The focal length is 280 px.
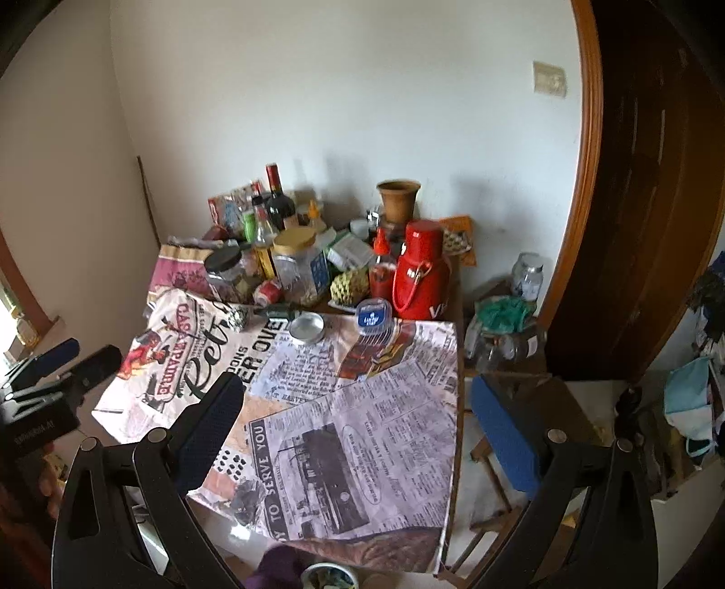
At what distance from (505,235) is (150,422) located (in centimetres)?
99.6

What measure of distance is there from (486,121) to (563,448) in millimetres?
729

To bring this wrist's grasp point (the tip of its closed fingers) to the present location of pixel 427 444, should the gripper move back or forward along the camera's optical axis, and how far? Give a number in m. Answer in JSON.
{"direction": "forward", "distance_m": 0.215}

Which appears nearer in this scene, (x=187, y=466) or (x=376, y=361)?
(x=187, y=466)

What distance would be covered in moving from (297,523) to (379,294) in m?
0.410

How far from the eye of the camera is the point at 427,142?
61.2 centimetres

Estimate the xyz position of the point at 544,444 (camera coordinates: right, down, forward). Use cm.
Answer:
(5.7, 4.3, 6.1)

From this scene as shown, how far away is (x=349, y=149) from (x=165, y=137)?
2.285 feet

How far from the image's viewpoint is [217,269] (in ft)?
1.654

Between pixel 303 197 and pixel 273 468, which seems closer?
pixel 273 468

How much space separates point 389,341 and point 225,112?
80.1cm

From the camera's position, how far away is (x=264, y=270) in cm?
61.8

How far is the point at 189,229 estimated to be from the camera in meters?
0.980

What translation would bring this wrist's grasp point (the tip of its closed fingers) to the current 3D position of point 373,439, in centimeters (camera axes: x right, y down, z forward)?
(2.6, 16.3, 23.4)

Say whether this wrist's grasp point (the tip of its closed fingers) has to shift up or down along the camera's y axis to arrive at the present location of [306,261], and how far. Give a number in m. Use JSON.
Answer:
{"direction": "up", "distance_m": 0.111}

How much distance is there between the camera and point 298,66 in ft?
1.731

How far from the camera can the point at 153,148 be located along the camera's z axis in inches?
29.06

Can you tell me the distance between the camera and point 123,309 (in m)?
0.829

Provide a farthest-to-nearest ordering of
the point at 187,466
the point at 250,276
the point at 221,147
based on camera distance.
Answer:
the point at 221,147
the point at 250,276
the point at 187,466

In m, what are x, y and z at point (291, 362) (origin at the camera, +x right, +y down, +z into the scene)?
(-0.114, 0.114, 0.487)

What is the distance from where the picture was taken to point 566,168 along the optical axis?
0.528 metres

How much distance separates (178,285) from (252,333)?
268mm

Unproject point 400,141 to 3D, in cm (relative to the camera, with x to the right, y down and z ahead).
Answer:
(11.8, -40.8, 62.7)

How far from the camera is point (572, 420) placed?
1.702ft

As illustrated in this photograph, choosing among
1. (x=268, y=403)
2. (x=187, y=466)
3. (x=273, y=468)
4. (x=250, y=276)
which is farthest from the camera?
(x=250, y=276)

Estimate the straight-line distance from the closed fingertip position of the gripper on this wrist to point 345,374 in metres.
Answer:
0.339
